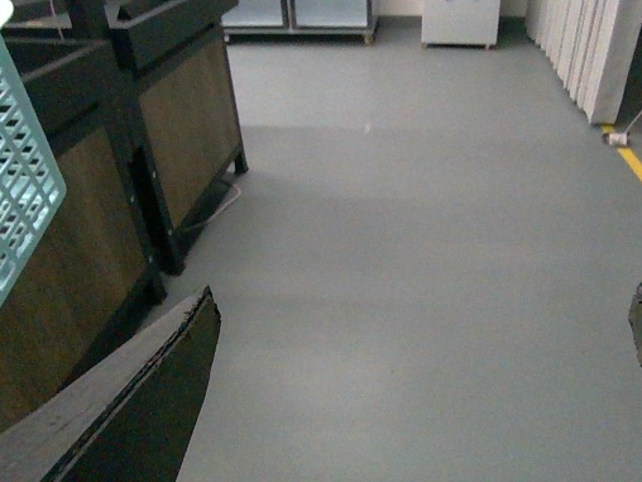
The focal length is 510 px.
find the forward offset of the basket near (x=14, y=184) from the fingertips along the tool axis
~24.5 centimetres

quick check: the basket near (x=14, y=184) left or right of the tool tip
left

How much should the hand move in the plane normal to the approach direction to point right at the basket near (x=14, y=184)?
27.4 centimetres to the left and 11.6 centimetres down

